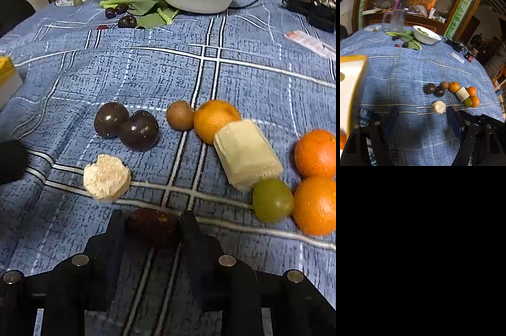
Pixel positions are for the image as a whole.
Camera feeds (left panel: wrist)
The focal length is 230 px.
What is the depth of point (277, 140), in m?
0.151
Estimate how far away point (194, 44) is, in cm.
22.4
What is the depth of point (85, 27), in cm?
33.8
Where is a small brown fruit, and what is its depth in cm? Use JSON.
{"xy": [153, 224], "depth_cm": 11.4}
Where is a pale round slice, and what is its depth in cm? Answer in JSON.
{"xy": [106, 178], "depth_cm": 13.8}
